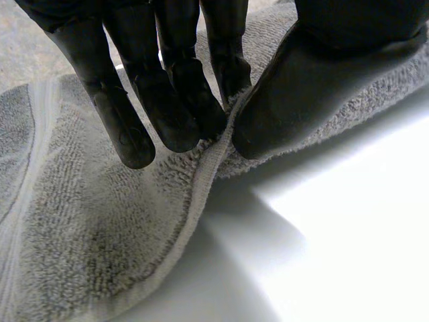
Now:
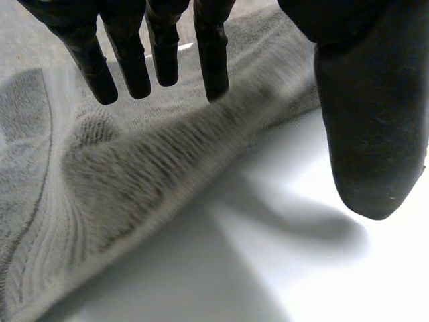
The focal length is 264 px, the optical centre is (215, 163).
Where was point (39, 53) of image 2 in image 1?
[22, 64]
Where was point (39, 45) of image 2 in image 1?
[21, 56]
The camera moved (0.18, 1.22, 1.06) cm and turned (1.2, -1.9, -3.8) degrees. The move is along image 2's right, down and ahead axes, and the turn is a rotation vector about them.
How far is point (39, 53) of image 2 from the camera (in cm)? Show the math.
Match in image 1: (22, 64)
Lens distortion: small
Without the rotation = (22, 64) rotated by (-1.2, 1.9, 3.8) degrees = (43, 61)
Parallax in y = 61 − 53 = 8 px, too small to triangulate
Depth by eye ≈ 54.9 cm
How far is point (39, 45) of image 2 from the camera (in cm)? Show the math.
Match in image 1: (21, 56)
Lens distortion: small
Without the rotation = (21, 56) rotated by (-1.2, 1.9, 3.8) degrees = (43, 53)
Parallax in y = 53 − 45 = 8 px, too small to triangulate
Depth by eye ≈ 54.5 cm
